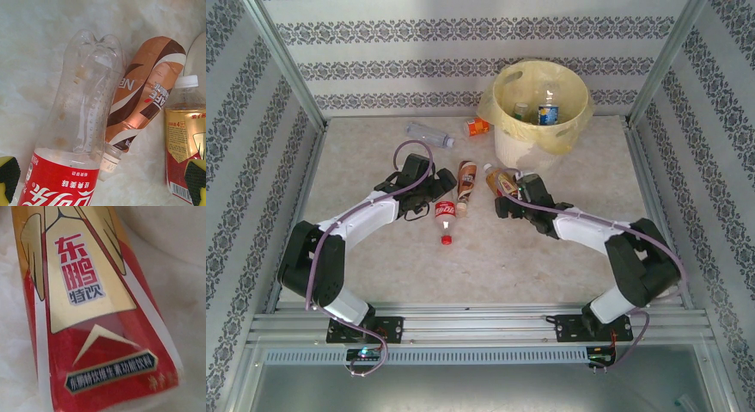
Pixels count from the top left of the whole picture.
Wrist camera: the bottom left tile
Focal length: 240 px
Q1. How far would my fingertips travel in a straight line to get to the gold-and-red energy-drink bottle at pixel (x=84, y=306) (cm)?
A1. Close to 3.6 centimeters.

